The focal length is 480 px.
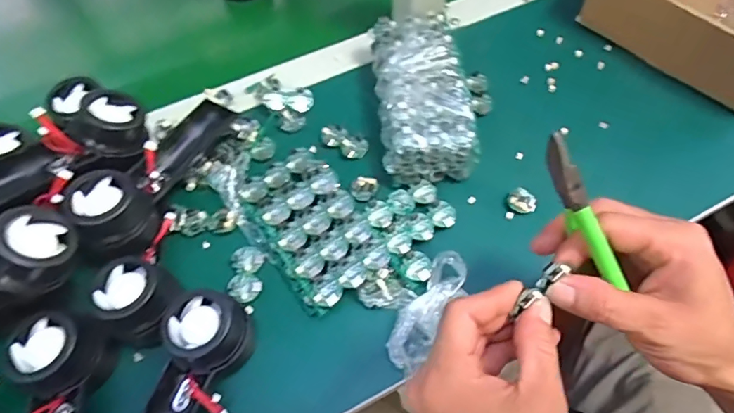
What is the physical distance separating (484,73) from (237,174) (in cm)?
26.5

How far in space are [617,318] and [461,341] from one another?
9.2 centimetres

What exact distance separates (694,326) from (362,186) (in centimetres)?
27.0

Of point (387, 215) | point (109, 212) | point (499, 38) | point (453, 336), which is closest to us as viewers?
point (453, 336)

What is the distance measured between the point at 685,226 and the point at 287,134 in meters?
0.34

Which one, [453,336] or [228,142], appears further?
[228,142]

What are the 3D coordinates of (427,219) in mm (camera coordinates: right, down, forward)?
(52, 11, 411)

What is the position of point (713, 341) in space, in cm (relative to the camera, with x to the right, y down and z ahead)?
(18.6, 7.2, 25.1)

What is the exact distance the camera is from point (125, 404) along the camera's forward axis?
364mm

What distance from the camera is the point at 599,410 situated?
1.777ft

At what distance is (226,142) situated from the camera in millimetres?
451

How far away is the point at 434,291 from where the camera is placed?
371 mm

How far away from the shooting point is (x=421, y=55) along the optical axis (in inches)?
17.86

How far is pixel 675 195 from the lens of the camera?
570 mm

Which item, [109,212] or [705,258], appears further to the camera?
[109,212]

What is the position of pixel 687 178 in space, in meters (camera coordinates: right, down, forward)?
(0.372, -0.033, 0.548)

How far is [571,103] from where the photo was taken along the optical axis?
1.599 ft

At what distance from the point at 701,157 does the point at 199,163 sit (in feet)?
1.74

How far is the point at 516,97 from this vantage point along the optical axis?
0.49m

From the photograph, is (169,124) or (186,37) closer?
(169,124)

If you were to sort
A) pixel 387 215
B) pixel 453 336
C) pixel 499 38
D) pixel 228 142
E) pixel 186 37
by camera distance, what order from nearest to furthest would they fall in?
pixel 453 336 → pixel 387 215 → pixel 228 142 → pixel 499 38 → pixel 186 37

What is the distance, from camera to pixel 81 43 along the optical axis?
217.9cm

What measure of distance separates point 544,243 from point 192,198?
0.30m
